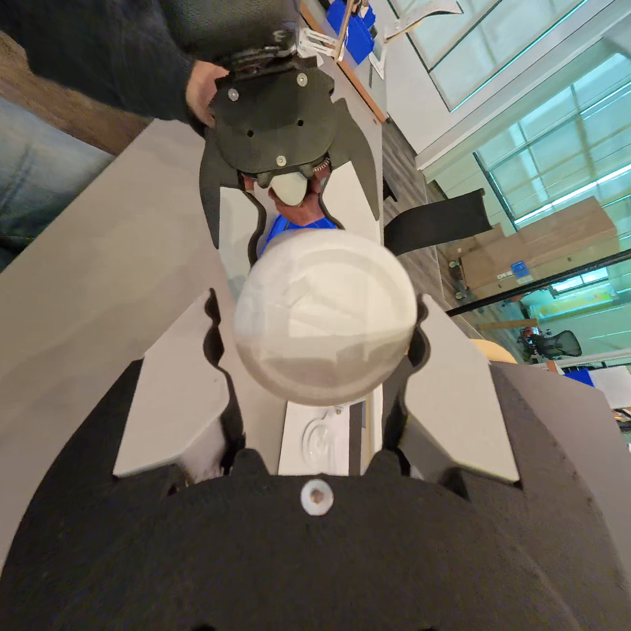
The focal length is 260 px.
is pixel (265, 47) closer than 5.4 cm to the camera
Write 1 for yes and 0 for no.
0
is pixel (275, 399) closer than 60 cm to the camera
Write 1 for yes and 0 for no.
1
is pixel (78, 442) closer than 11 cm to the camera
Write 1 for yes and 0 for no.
1
